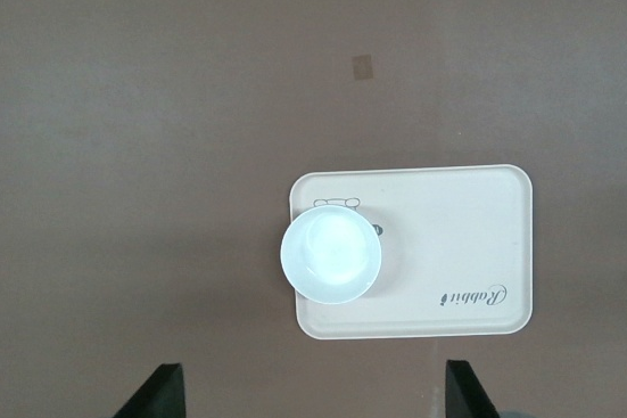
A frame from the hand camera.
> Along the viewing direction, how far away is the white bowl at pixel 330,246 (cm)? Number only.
55.6
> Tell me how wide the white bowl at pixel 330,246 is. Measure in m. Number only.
0.118
